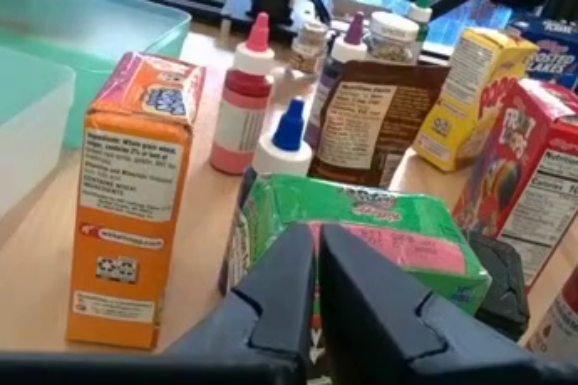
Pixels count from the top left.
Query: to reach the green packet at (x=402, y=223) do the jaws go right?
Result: yes
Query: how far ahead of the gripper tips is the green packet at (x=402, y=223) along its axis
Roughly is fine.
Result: roughly 6 centimetres
